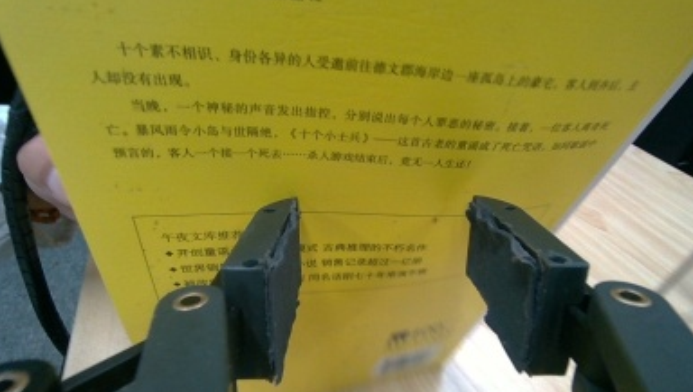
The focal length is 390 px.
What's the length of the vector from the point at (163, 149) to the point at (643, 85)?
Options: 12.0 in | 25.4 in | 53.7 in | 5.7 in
5.7 in

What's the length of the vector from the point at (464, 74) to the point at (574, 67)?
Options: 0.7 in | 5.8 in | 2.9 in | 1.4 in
1.4 in

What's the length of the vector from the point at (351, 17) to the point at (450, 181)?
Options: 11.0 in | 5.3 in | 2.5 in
2.5 in

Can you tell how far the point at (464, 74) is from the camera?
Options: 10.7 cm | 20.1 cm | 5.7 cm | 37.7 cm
10.7 cm

